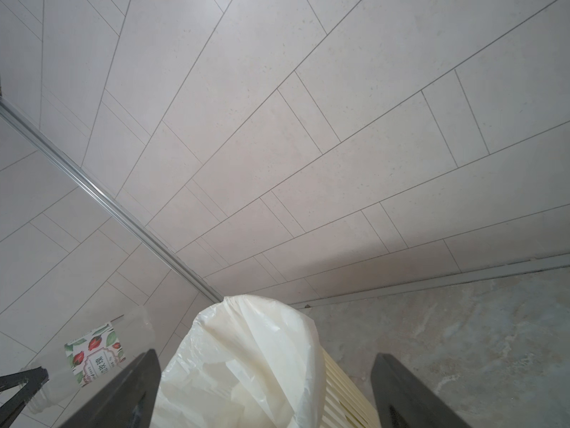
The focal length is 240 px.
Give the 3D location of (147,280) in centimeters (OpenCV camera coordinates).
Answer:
(-44.5, 20.1, 72.5)

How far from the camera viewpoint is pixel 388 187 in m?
0.447

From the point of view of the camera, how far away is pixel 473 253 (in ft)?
1.562

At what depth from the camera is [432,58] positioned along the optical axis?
0.332 metres

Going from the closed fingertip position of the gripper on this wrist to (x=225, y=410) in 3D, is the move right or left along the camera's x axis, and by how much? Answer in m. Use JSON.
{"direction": "left", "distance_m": 0.082}

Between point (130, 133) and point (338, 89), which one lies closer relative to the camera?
point (338, 89)

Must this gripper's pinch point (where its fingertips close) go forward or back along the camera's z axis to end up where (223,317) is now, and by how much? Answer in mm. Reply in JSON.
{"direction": "forward", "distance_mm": 247}

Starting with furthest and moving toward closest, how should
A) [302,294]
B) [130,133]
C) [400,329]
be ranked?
[302,294]
[130,133]
[400,329]

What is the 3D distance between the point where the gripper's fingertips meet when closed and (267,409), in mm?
340

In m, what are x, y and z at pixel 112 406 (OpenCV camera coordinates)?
(-0.045, 0.046, 0.056)

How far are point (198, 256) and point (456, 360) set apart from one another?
668 mm

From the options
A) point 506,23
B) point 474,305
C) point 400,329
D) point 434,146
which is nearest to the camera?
point 506,23

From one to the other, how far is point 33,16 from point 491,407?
3.160 feet

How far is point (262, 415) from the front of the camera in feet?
1.160

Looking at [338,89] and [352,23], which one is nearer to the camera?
[352,23]

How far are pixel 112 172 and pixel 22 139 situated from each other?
0.270 m

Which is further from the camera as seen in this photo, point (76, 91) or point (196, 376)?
point (76, 91)

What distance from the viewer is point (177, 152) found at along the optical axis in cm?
53.1

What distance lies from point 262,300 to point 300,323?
2.97 inches

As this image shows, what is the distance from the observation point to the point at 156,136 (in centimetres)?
52.0

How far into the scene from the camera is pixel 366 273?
0.586 m

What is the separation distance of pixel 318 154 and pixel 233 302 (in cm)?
27.9

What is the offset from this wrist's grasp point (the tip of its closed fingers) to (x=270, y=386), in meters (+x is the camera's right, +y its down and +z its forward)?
(-0.015, 0.187, 0.257)

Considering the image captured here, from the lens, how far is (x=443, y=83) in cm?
34.4

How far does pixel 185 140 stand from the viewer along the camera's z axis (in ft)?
1.652

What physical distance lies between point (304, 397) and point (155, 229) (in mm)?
724

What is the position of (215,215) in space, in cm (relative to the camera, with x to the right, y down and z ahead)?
(-18.6, 0.7, 61.8)
